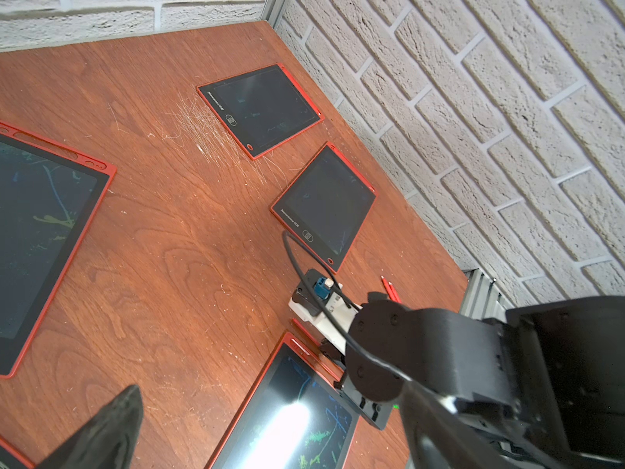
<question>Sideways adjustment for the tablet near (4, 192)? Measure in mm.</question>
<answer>Should be 271 mm left.</answer>
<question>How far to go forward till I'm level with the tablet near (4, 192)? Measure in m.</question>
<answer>0.193 m along the approach axis.</answer>
